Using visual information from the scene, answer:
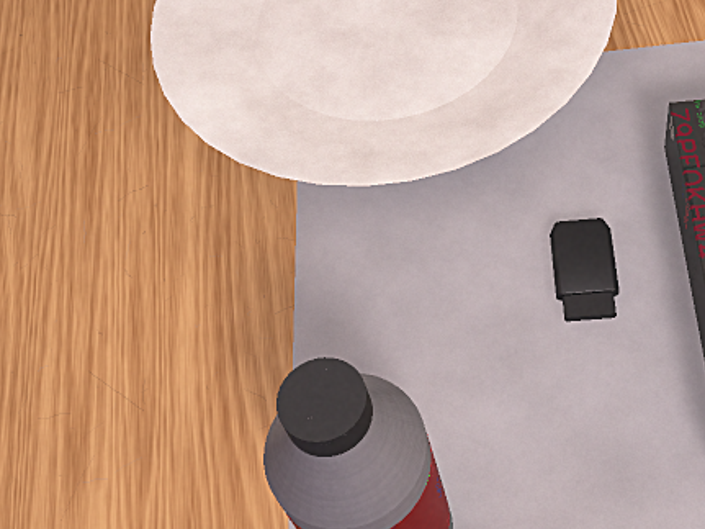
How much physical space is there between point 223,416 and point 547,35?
27.1 cm

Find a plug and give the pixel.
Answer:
[584, 269]

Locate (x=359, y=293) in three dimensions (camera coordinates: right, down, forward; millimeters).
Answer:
(3, 14, 540)

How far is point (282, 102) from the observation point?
1.994ft

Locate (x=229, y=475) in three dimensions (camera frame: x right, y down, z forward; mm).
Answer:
(-55, 96, 504)

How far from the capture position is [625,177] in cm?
54.8

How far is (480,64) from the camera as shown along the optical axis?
1.967 feet

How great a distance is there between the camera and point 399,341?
52.2 cm

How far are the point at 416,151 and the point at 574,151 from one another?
84 millimetres

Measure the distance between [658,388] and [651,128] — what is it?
0.150 meters

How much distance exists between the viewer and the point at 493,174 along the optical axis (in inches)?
22.20

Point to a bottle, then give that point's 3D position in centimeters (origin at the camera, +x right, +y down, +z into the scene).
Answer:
(359, 480), at (0.2, 7.3, 37.1)

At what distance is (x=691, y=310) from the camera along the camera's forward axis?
0.503 meters

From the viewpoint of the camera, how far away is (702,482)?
46.0cm

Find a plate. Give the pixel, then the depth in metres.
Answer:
[383, 15], 0.632 metres

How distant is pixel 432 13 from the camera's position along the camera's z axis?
0.626 metres
